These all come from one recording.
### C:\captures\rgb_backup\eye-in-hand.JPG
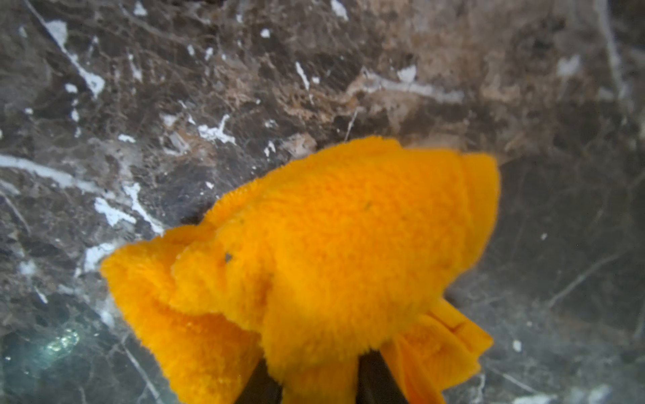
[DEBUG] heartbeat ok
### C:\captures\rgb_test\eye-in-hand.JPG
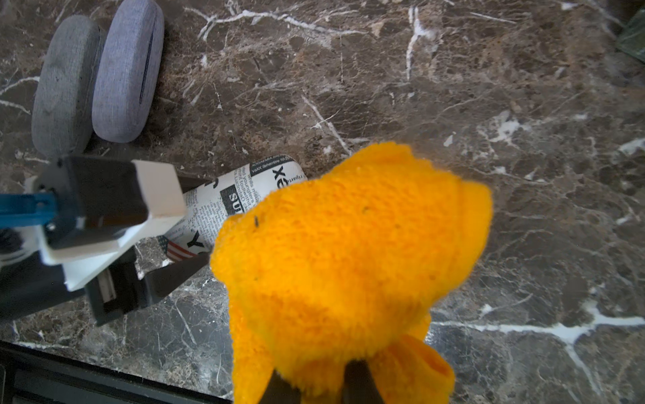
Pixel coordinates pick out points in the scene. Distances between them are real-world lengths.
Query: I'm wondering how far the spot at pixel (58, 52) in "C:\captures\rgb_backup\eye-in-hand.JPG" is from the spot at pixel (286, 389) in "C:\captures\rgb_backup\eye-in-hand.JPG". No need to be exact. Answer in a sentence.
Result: The straight-line distance between the spot at pixel (286, 389) in "C:\captures\rgb_backup\eye-in-hand.JPG" and the spot at pixel (58, 52) in "C:\captures\rgb_backup\eye-in-hand.JPG" is 151 millimeters.
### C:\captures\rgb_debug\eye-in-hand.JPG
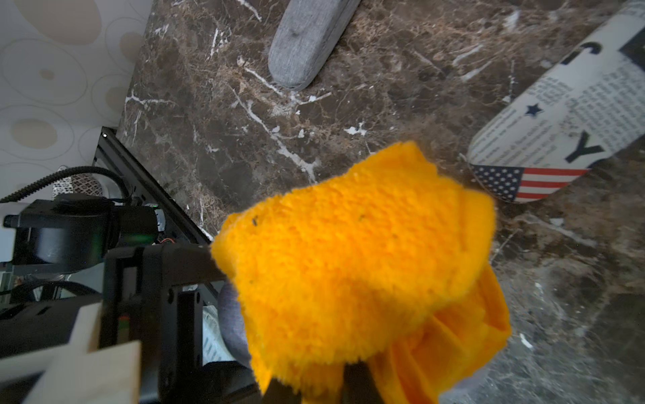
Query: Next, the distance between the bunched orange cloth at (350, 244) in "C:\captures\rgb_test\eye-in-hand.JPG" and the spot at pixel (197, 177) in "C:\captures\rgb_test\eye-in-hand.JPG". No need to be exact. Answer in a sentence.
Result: The direct distance between the bunched orange cloth at (350, 244) in "C:\captures\rgb_test\eye-in-hand.JPG" and the spot at pixel (197, 177) in "C:\captures\rgb_test\eye-in-hand.JPG" works out to 245 millimeters.
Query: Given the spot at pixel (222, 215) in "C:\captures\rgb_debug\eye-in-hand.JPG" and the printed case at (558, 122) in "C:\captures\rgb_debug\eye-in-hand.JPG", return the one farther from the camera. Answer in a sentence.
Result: When the spot at pixel (222, 215) in "C:\captures\rgb_debug\eye-in-hand.JPG" and the printed case at (558, 122) in "C:\captures\rgb_debug\eye-in-hand.JPG" are compared by camera distance, the farther is the spot at pixel (222, 215) in "C:\captures\rgb_debug\eye-in-hand.JPG".
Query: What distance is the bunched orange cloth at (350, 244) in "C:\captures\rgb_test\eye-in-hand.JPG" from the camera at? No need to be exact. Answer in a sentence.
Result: From the lens, the bunched orange cloth at (350, 244) in "C:\captures\rgb_test\eye-in-hand.JPG" is about 66 millimeters away.
